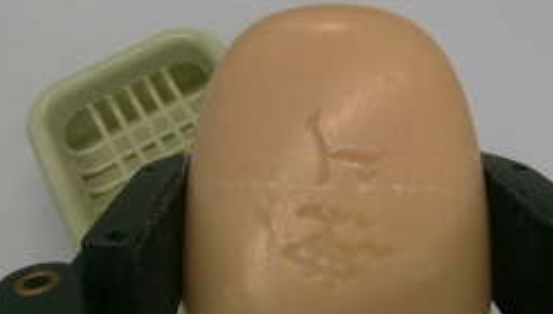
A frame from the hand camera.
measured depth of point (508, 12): 9.6 in
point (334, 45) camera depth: 3.5 in
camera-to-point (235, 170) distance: 3.2 in
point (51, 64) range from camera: 9.5 in
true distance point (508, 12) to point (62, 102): 8.6 in
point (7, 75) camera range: 9.4 in
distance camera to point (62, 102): 7.6 in
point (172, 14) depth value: 10.0 in
